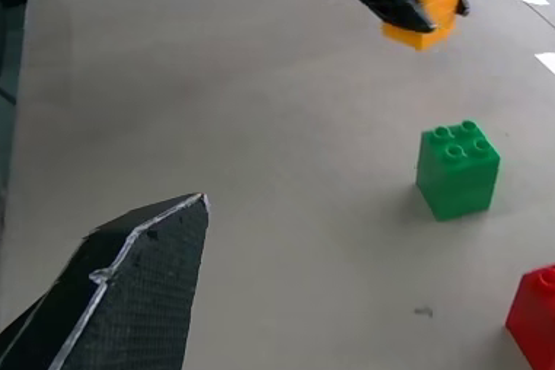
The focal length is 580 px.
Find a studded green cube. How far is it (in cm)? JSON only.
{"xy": [458, 163], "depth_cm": 27.8}
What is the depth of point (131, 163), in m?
0.316
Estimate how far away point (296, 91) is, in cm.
37.1
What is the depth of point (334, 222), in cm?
29.3
